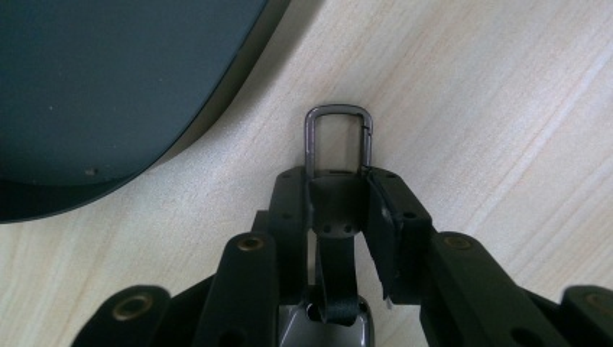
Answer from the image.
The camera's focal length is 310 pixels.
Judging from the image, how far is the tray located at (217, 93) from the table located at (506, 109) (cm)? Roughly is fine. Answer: 9cm
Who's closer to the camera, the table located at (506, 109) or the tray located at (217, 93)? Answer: the tray
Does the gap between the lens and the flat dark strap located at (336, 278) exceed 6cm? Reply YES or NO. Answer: YES
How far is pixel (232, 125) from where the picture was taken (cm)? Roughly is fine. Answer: 10cm
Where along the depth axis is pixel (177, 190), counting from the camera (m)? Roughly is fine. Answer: 0.11m
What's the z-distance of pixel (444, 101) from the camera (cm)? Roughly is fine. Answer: 10cm
